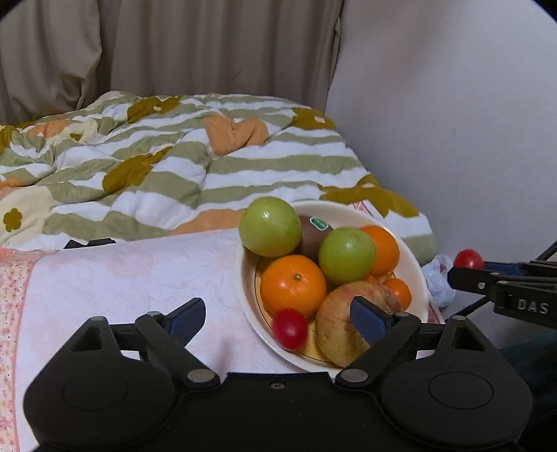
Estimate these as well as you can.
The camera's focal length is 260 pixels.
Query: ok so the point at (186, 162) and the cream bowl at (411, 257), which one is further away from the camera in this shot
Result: Comparing how far the point at (186, 162) and the cream bowl at (411, 257) are from the camera, the farther is the point at (186, 162).
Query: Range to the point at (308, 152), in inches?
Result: From the lens, the point at (308, 152) is about 30.2 in away.
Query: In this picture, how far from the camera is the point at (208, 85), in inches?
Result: From where the picture was taken, the point at (208, 85) is about 42.9 in away.
